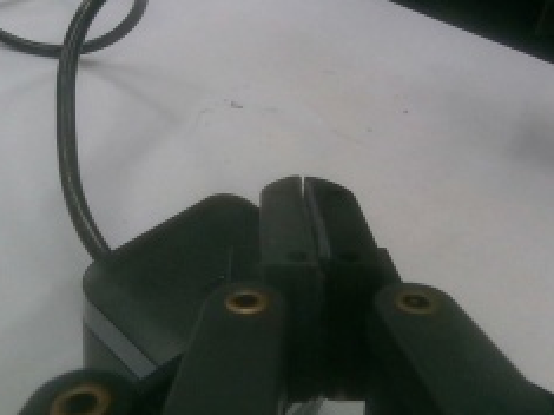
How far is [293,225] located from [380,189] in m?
0.20

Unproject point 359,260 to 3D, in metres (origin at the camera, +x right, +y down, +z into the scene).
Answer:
(0.013, 0.008, 0.081)

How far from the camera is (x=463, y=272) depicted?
9.68 inches

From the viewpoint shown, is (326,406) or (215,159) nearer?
(326,406)

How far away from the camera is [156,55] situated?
339mm

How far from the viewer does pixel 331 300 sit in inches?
3.16

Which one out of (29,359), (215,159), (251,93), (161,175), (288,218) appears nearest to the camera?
(288,218)

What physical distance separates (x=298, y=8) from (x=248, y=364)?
18.25 inches

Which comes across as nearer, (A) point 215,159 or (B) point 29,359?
(B) point 29,359

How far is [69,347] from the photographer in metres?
0.17

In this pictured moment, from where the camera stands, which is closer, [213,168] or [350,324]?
[350,324]

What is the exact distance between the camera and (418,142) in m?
0.33

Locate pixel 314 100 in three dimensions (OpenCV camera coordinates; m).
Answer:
(0.025, -0.072, 0.342)

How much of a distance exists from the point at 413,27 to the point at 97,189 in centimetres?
39.7

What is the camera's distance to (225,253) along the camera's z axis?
0.450ft

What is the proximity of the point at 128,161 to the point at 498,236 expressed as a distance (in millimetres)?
195

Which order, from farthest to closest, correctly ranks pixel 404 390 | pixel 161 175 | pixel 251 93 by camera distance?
1. pixel 251 93
2. pixel 161 175
3. pixel 404 390

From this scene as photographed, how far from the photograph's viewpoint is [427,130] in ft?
1.14

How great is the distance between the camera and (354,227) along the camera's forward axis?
3.56 inches

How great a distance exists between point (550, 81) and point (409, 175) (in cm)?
27.3

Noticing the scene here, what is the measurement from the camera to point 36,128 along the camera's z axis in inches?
9.83

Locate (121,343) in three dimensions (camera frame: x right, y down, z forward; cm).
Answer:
(-3.5, 3.1, 11.5)

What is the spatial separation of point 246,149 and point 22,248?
129mm
